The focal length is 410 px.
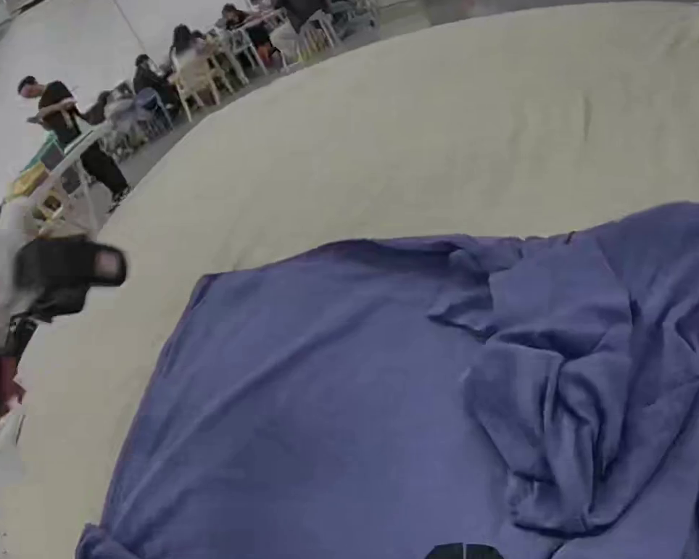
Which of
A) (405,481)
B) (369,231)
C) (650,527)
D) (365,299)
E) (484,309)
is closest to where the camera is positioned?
(650,527)

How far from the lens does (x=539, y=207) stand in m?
0.34

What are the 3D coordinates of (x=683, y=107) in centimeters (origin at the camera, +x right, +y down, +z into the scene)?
(37.9, -24.0, 36.8)

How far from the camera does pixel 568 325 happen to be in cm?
22.3

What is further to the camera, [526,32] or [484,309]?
[526,32]

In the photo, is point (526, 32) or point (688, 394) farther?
point (526, 32)

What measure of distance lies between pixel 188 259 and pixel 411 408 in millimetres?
463

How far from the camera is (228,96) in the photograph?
519.8 centimetres

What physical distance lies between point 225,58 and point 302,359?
5.96 m

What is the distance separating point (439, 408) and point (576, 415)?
0.09 metres

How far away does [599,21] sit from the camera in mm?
717

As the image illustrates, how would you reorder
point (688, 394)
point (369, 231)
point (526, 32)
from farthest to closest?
point (526, 32) > point (369, 231) > point (688, 394)

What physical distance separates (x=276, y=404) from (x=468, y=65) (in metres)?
0.68

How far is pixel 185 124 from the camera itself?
5.45 m

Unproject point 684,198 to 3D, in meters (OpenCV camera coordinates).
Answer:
(0.277, -0.088, 0.273)

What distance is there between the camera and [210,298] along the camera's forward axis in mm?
486

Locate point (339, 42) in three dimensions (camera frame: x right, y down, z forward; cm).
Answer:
(-28.4, -292.5, 469.7)

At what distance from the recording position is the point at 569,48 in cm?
61.5

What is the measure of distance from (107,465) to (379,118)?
0.61 m

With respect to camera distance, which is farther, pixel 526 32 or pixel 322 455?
pixel 526 32

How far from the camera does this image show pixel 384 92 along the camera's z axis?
74.8 centimetres

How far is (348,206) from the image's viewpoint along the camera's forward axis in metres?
0.48

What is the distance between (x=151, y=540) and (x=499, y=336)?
1.095 ft
